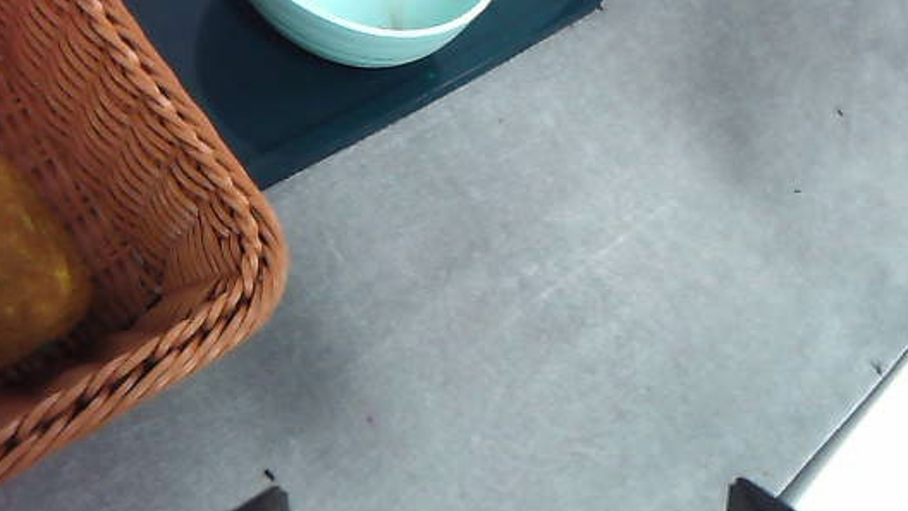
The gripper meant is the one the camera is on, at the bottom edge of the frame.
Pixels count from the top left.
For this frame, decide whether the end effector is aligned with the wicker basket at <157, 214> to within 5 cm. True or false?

false

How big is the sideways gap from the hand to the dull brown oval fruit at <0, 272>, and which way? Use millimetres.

From here, 151 mm to the left.

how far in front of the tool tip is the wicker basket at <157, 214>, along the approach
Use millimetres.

About 166 mm, forward only.

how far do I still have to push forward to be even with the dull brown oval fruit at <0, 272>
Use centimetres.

Approximately 11.6 cm.

